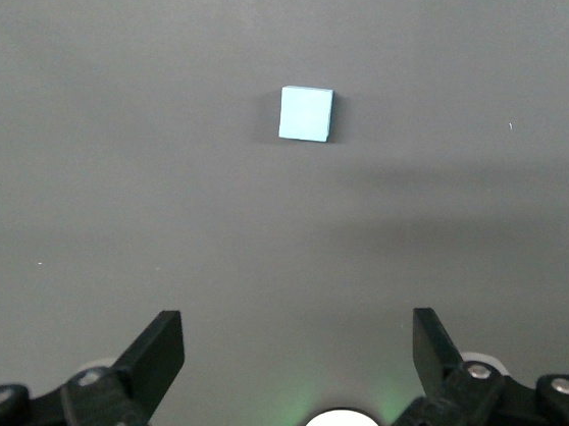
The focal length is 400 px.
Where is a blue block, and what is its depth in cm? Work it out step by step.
Pixel: (306, 107)
Edge pixels: (302, 138), (308, 88)
Span in the image = sqrt((308 - 302)^2 + (138 - 88)^2) = 50 px
True span ≈ 5.9 cm
Depth = focal length * true span / span in the image = 400 * 5.9 / 50 = 47.2 cm
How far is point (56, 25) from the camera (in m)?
0.511
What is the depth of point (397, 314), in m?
0.609
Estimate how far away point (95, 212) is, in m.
0.583
